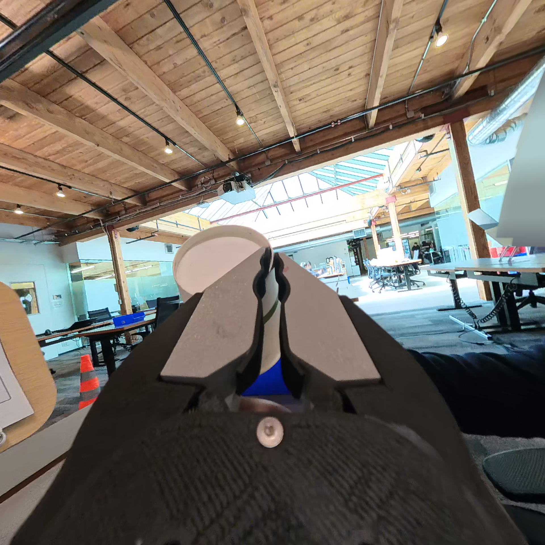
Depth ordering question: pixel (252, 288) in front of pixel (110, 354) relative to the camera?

yes

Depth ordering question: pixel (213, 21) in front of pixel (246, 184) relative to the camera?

yes

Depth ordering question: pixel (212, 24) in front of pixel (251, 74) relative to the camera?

yes

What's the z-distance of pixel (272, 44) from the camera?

I'd estimate 2.44 metres.

